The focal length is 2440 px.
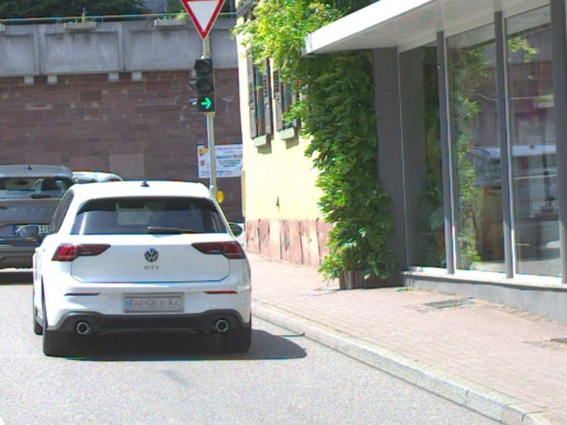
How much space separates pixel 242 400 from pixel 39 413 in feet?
5.04

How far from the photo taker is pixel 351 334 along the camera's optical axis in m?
21.1

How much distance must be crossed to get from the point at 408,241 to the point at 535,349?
8084 millimetres

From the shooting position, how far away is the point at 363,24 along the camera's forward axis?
24390 mm

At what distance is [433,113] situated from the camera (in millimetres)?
26529

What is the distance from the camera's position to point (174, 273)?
19.7 meters

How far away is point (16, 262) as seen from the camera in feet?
108

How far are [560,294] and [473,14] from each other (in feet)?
8.90

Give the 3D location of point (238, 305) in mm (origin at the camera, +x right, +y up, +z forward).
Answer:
(-359, -746, 19664)

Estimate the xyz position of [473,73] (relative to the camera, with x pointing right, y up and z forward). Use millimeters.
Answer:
(1885, 1368, 24303)

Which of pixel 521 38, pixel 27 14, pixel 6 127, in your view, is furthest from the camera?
pixel 27 14

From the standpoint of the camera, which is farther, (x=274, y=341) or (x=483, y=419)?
(x=274, y=341)

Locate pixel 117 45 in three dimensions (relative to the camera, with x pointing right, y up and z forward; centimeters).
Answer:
(-433, 432, 6354)

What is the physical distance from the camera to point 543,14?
70.9ft

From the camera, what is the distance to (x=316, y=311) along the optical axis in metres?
24.1

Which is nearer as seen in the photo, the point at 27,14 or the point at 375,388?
the point at 375,388

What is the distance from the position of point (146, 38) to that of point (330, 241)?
1240 inches

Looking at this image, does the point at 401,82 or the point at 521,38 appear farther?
the point at 401,82

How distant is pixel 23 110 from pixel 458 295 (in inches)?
1611

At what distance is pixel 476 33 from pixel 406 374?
6349 mm

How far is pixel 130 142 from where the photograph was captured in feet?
211

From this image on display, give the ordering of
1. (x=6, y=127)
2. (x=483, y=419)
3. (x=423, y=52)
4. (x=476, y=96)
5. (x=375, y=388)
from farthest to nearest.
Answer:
(x=6, y=127), (x=423, y=52), (x=476, y=96), (x=375, y=388), (x=483, y=419)

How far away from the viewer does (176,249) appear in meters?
19.7
